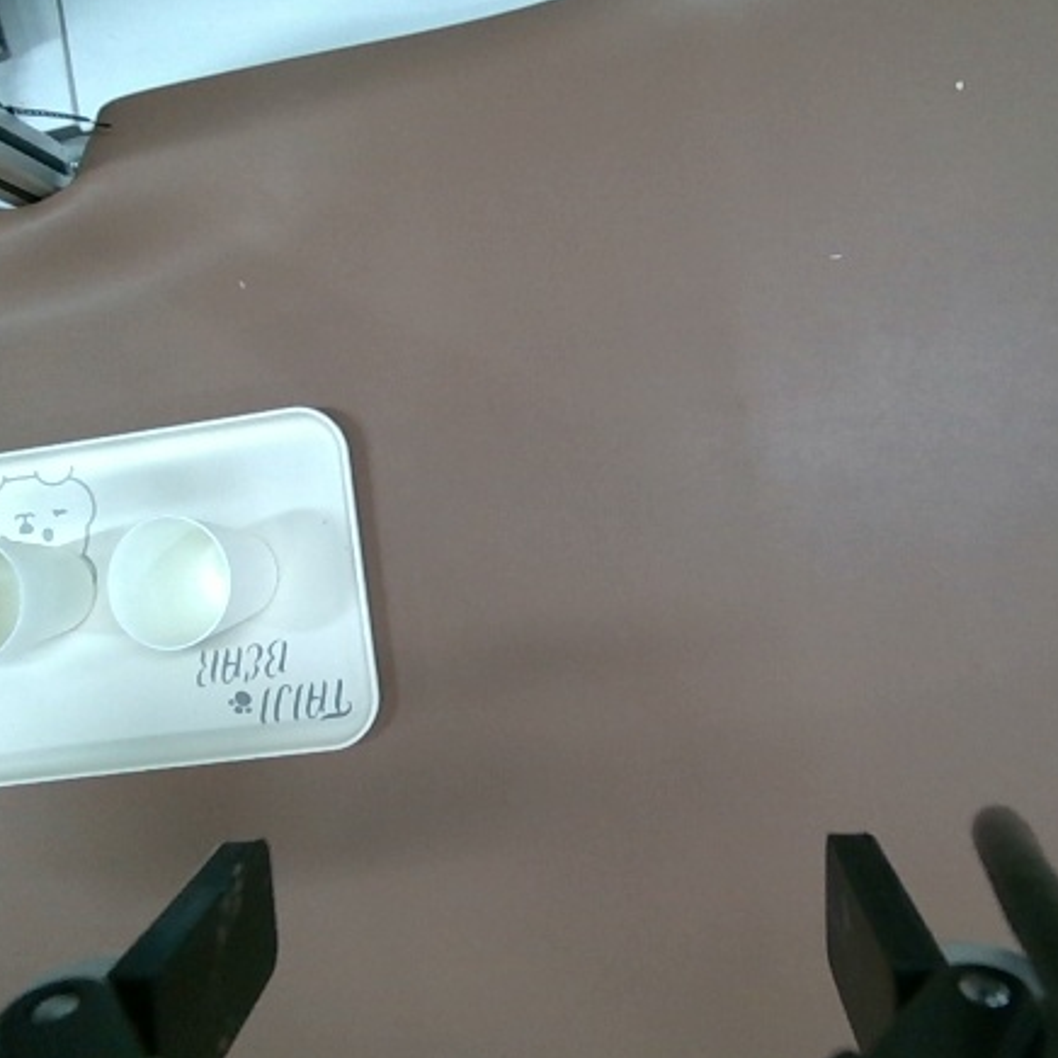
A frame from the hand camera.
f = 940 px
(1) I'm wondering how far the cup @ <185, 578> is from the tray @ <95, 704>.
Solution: around 12.1 cm
